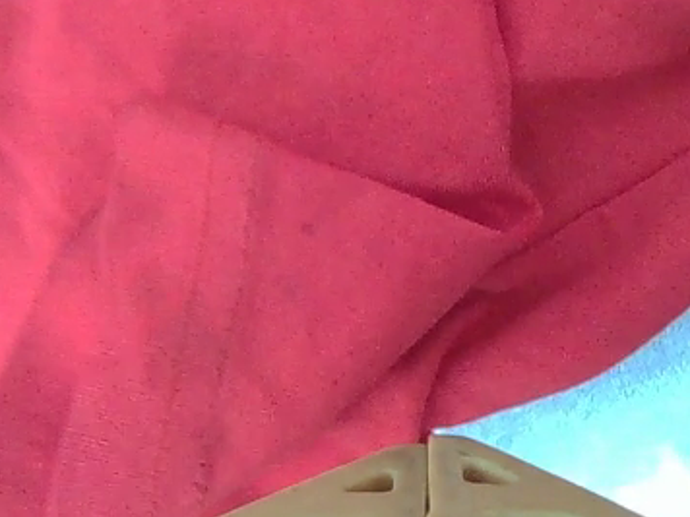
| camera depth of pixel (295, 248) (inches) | 4.5 |
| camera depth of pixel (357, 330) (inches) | 4.4 |
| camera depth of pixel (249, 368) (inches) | 4.6 |
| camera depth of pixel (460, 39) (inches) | 4.1 |
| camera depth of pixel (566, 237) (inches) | 4.3 |
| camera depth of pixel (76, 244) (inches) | 5.3 |
